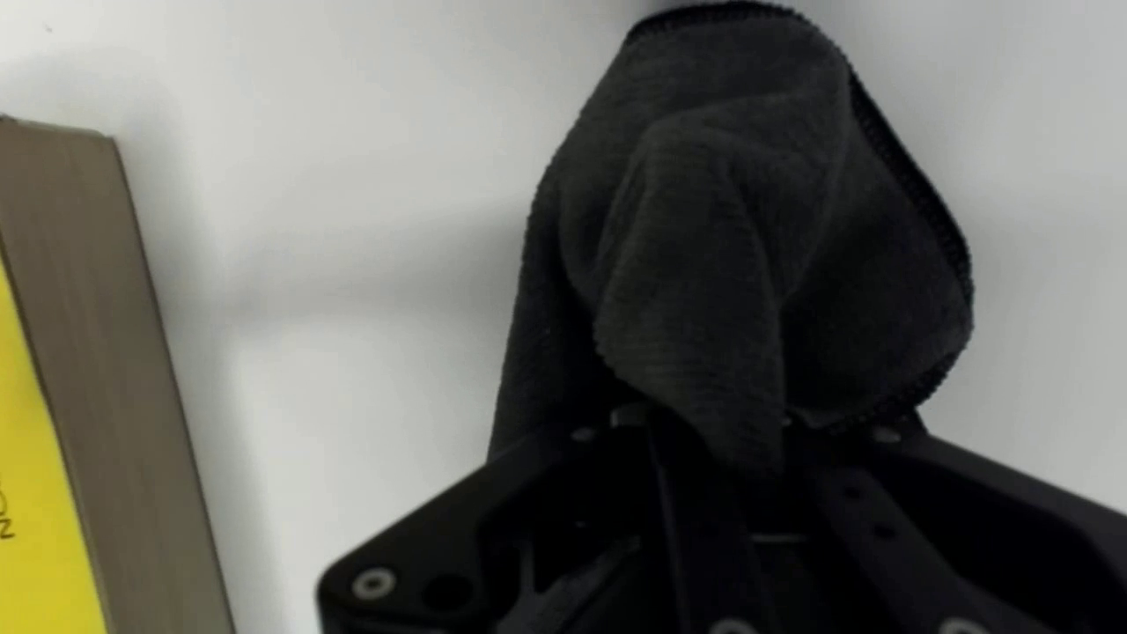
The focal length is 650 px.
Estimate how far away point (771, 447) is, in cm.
11.3
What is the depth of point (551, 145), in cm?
16.8
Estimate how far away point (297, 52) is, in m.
0.164
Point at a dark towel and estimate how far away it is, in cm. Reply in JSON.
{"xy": [745, 267], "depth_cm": 11.4}
